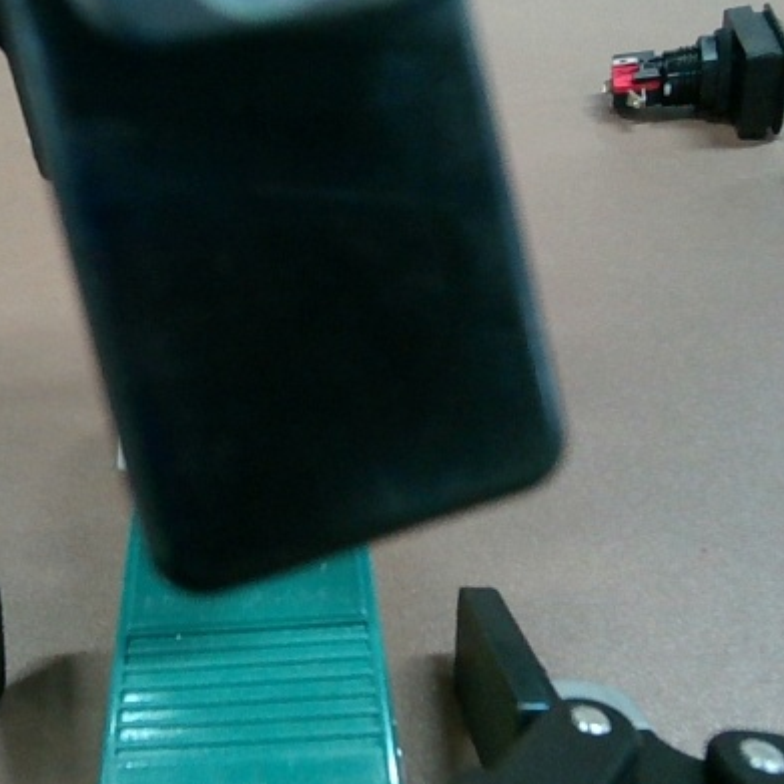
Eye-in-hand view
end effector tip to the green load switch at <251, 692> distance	51 millimetres.
